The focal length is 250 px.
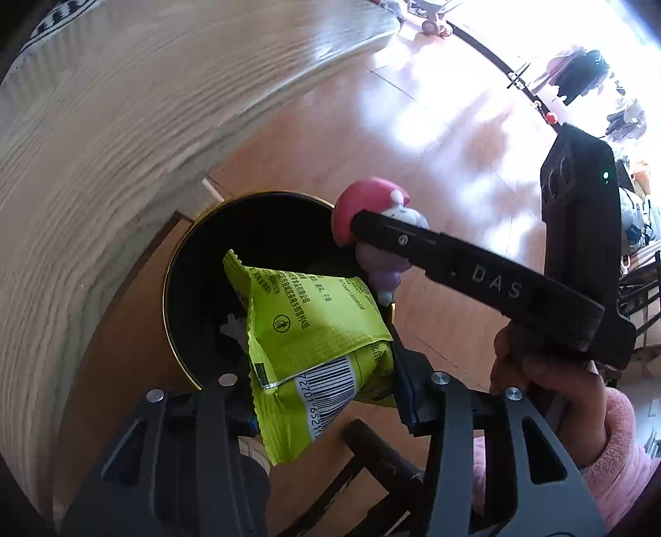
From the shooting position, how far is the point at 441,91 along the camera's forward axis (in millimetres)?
1016

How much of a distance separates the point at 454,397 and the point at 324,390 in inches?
1.64

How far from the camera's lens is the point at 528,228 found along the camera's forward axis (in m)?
0.910

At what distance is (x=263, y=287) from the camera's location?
0.087m

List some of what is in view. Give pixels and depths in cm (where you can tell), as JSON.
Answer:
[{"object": "lime-green snack packet", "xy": [314, 330], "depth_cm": 7.9}, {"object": "toy", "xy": [354, 201]}, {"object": "light wooden table", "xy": [103, 145]}, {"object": "dark chair", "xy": [371, 467]}]

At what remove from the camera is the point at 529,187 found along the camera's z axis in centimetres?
102.8

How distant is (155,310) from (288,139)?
576 mm

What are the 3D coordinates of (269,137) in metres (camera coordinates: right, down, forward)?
(-0.181, -0.376, 0.647)

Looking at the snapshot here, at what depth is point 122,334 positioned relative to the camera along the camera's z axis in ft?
1.359

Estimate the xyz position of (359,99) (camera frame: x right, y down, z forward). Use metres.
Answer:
(0.104, -0.635, 0.802)

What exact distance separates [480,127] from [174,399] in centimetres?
150.2

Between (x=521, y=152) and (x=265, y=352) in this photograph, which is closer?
(x=265, y=352)

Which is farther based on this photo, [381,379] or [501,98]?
[501,98]

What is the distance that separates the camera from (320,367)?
7.4cm

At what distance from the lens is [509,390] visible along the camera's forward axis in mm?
63

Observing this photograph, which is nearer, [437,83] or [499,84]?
[437,83]

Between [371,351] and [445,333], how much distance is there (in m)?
0.668

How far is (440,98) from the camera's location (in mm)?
984
